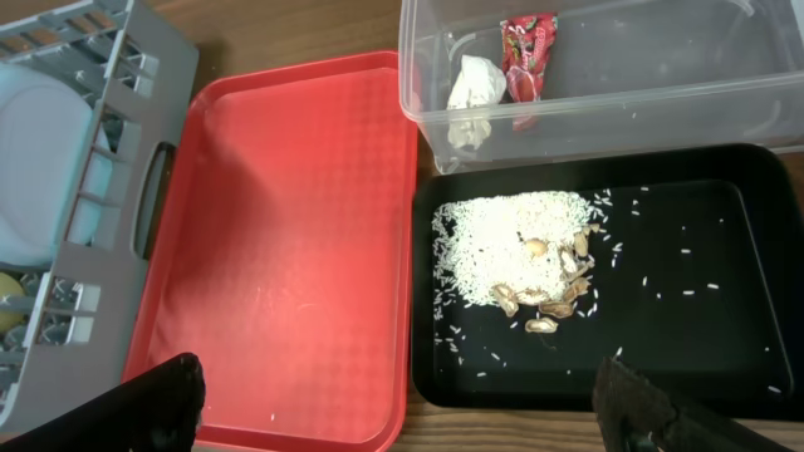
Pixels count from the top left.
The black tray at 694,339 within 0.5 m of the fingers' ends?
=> Yes.
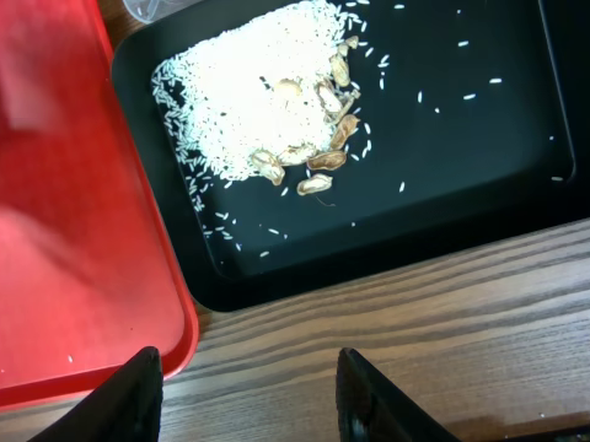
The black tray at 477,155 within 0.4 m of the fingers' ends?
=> Yes.
